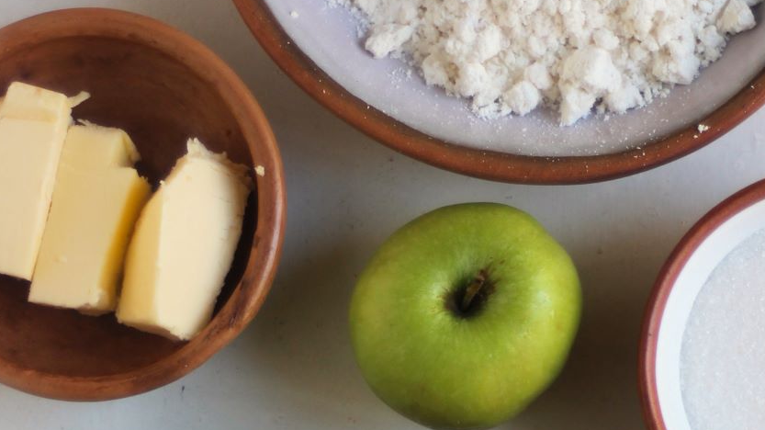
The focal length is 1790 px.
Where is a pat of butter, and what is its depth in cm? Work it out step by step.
Position in the image: (185, 245)
Opposite edges: (151, 333), (218, 157)
Size in pixels = sqrt((218 - 151)^2 + (333 - 157)^2) = 188 px
Actual size ≈ 5.2 cm
Distance from the camera = focal length * actual size / size in pixels = 1790 * 5.2 / 188 = 49.5 cm
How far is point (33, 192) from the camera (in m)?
0.500
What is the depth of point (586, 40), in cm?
49.8
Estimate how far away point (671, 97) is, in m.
0.503
